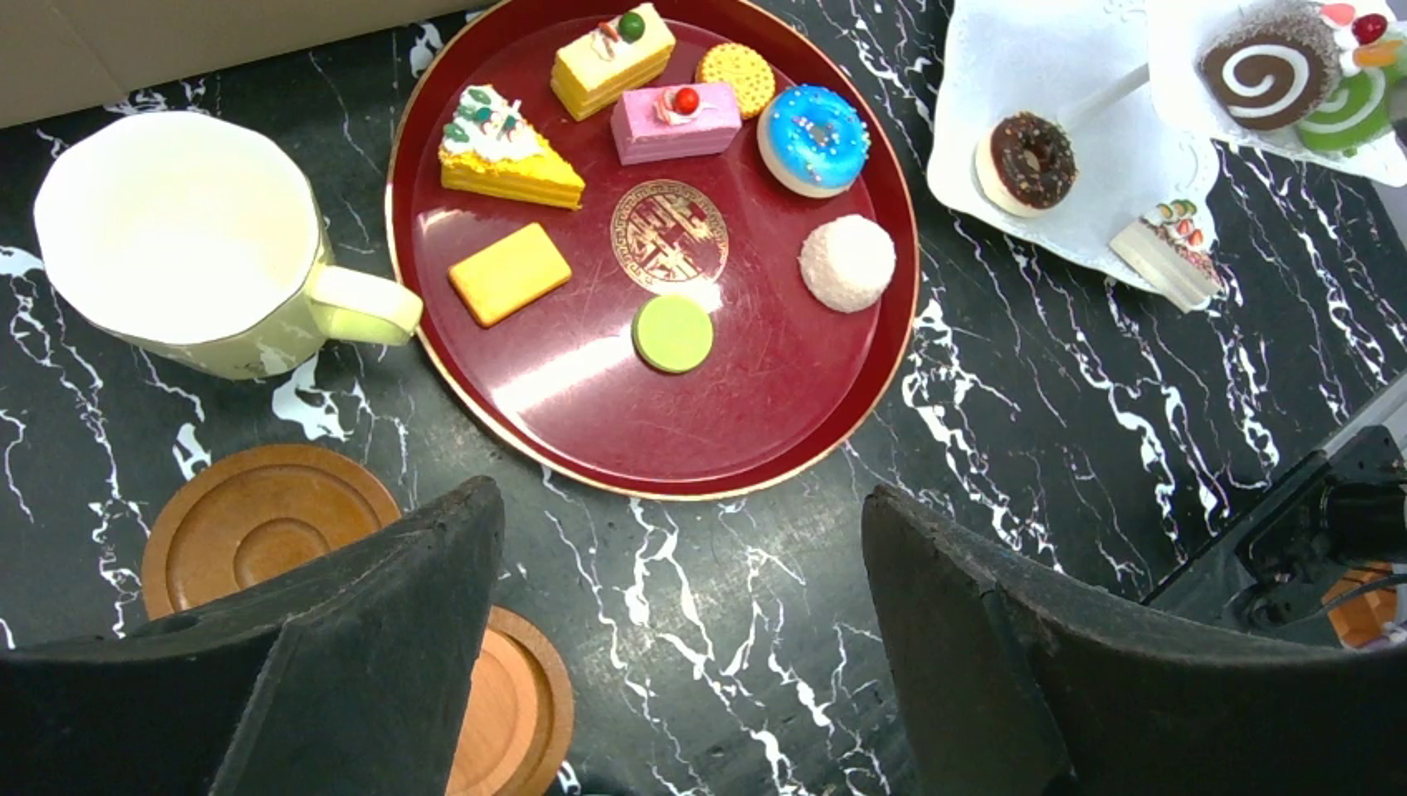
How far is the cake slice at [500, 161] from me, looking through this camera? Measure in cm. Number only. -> 35.6
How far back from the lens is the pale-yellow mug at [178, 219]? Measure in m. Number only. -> 0.241
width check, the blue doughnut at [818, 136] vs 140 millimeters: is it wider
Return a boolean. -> False
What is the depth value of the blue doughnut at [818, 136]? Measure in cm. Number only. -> 42.1
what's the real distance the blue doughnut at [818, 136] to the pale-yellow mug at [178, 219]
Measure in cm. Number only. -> 32.2
